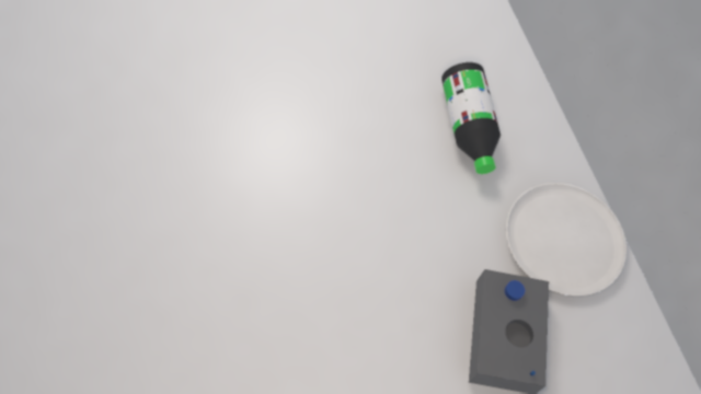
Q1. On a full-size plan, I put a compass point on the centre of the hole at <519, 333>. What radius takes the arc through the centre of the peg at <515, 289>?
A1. ~5.8 centimeters

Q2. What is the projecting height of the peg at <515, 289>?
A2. ~1.0 centimeters

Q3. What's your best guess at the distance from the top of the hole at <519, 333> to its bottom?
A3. ~1.5 centimeters

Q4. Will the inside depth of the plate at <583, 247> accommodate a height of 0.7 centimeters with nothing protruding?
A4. yes

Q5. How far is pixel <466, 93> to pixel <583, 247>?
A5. ~28.6 centimeters

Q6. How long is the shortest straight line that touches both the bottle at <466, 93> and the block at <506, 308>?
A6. ~16.2 centimeters

